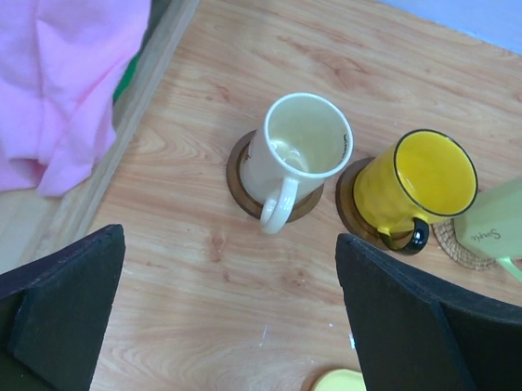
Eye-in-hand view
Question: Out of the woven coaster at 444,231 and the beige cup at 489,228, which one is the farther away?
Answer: woven coaster

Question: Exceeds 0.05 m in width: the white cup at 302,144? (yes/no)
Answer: Yes

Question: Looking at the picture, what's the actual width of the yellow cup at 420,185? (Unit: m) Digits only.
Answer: 0.113

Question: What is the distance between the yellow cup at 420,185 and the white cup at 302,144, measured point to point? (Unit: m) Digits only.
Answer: 0.142

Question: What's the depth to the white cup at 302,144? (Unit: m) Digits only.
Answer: 0.388

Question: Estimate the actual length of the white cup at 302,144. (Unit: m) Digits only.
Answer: 0.119

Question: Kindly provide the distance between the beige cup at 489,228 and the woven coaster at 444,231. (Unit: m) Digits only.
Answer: 0.060

